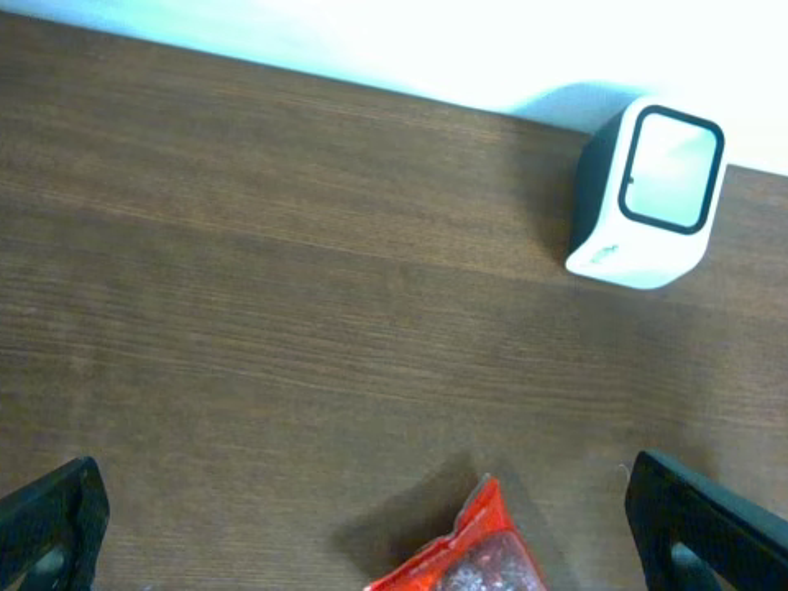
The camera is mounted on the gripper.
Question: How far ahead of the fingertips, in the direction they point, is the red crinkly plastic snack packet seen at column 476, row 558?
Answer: about 15.5 centimeters

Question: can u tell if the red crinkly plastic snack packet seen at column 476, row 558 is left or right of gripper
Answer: right

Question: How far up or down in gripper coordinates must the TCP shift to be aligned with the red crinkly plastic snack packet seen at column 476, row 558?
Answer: down by 22.0 centimeters

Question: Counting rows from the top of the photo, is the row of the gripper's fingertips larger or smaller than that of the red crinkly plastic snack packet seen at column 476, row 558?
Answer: smaller

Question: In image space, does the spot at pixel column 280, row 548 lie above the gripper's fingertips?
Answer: no

